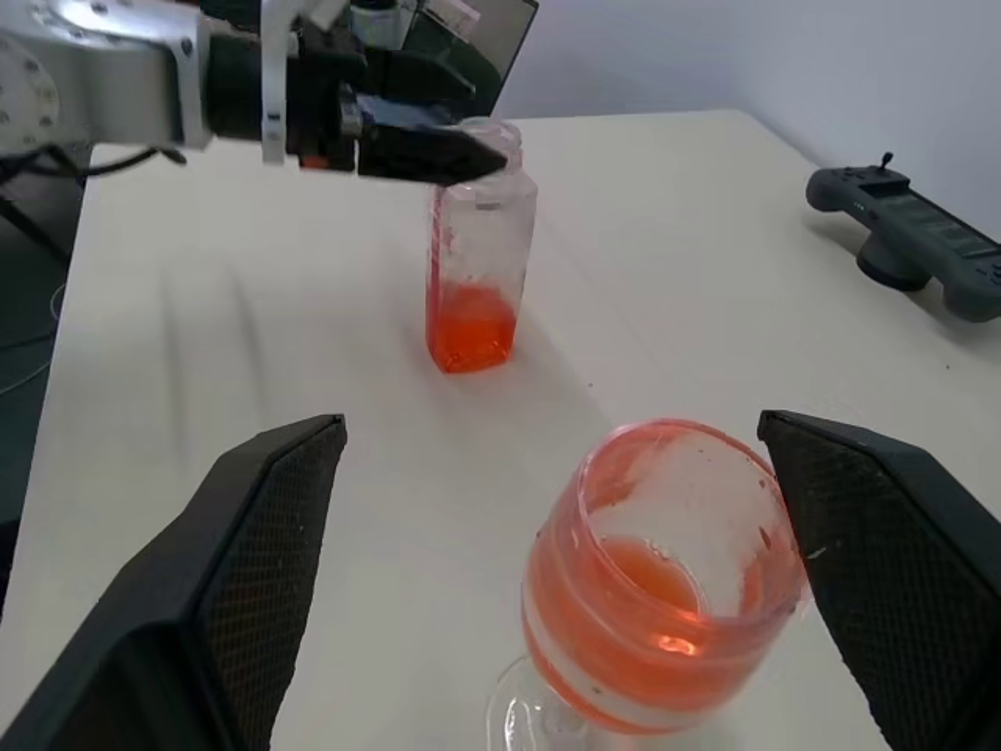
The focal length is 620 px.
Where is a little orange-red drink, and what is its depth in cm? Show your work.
Position in the image: (471, 332)
Edges: (427, 328), (513, 328)
Size in pixels = 513 − 427 = 86 px
Actual size ≈ 5.5 cm
Depth = focal length × actual size / size in pixels = 620 × 5.5 / 86 = 39.7 cm
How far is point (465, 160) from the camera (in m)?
0.309
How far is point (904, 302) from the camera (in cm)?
54.3
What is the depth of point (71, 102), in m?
0.264
